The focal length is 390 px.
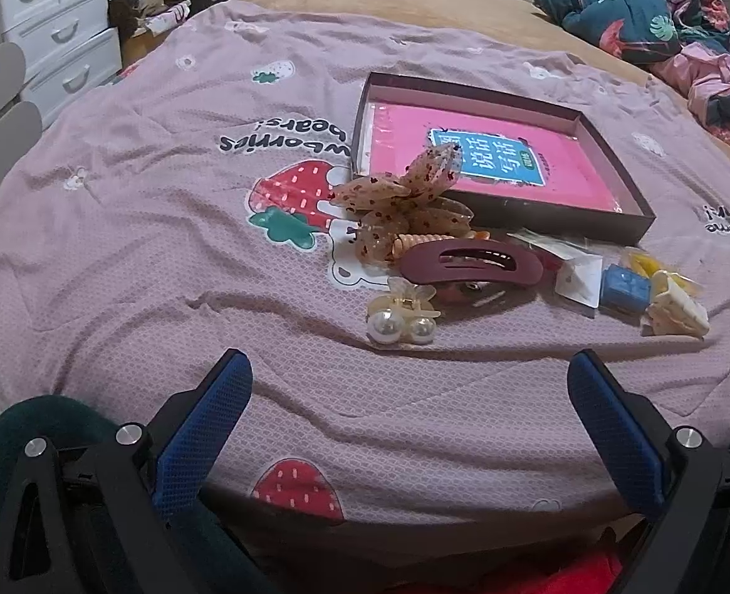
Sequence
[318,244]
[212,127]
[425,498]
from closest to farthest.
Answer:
[425,498]
[318,244]
[212,127]

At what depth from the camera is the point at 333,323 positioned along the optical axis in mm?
243

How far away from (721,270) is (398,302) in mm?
388

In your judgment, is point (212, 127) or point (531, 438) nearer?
point (531, 438)

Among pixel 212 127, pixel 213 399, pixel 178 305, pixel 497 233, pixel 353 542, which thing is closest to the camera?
pixel 213 399

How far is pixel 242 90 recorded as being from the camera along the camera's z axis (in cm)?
42.2

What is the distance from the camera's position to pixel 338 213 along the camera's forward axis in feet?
1.049

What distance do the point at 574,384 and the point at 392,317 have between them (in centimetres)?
14.4

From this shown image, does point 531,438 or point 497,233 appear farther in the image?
point 497,233

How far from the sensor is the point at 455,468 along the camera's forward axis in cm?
20.0

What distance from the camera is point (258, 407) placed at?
0.699ft

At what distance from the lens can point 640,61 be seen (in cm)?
85.3

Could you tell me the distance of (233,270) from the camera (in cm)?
26.4

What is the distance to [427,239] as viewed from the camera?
27.3cm

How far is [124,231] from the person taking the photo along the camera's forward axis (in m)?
0.276

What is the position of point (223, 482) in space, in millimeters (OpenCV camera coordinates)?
(-84, 109, 196)

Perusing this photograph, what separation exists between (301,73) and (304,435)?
1.491 ft

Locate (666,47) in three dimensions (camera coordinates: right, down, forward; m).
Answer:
(0.937, -0.761, 0.736)

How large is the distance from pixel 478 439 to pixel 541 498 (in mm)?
59

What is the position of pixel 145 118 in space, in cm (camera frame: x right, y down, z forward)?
(-27.2, -20.2, 37.5)

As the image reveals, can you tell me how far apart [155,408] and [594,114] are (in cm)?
67.0

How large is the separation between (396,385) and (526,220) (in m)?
0.187

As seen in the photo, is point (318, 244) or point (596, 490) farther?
point (318, 244)
